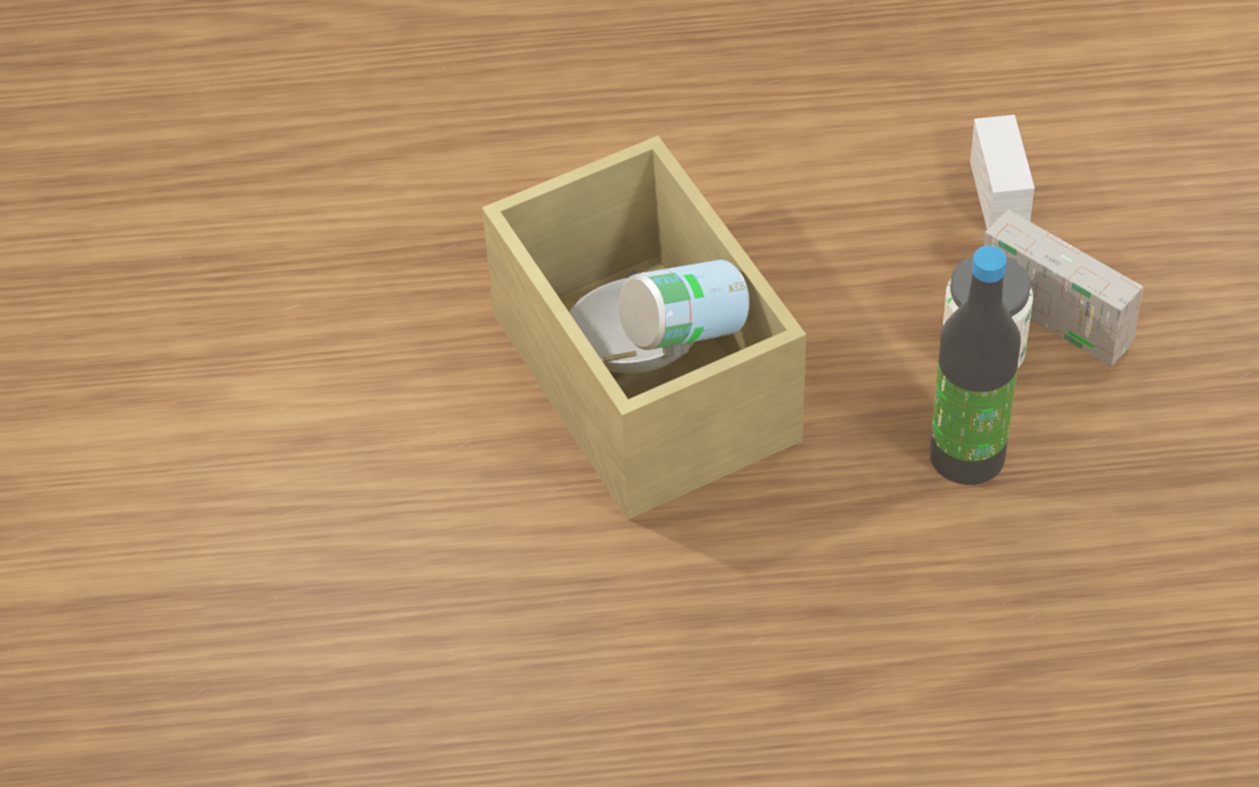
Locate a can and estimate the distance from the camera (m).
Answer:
(684, 304), 2.635 m

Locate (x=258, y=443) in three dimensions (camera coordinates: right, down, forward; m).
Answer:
(-0.377, 0.050, 2.800)

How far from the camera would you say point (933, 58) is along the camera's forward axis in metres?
3.11

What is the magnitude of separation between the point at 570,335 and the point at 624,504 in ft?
0.60

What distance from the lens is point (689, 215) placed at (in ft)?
9.13

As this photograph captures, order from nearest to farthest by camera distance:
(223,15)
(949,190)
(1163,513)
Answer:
(1163,513) < (949,190) < (223,15)

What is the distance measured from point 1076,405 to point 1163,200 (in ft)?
0.99

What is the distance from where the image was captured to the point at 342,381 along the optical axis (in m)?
2.85

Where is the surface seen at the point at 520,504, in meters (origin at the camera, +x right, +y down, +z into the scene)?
(-0.108, 0.110, 2.744)

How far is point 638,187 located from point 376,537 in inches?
17.87

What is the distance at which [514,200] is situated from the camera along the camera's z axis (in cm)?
276.6

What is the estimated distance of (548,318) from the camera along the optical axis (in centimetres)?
269.9

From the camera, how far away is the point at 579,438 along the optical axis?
2.77m

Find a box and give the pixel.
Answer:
(1071,288)

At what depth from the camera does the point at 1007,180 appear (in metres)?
2.90

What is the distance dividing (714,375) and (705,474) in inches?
6.01

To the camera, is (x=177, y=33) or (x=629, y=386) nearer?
(x=629, y=386)

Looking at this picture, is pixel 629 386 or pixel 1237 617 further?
pixel 629 386

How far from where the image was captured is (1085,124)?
3.04 m
